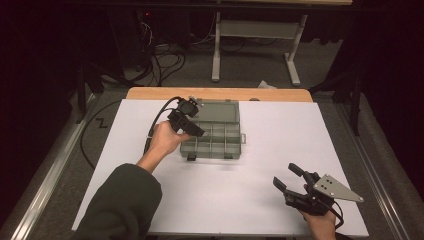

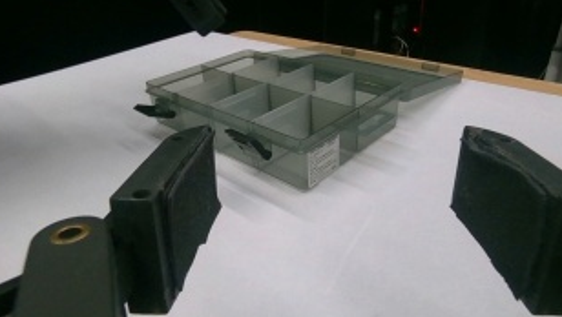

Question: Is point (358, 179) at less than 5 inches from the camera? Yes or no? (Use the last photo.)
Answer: no

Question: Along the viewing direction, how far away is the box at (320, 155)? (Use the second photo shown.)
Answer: 10.5 inches

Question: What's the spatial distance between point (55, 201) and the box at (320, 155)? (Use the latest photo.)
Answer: 7.5 inches

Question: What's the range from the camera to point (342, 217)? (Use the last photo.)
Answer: 9.8 inches

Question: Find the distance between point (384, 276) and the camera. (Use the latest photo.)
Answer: 8.1 inches

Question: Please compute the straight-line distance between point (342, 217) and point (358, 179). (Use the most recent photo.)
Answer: 1.7 inches

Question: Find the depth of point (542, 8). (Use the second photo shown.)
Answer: 57.5 inches

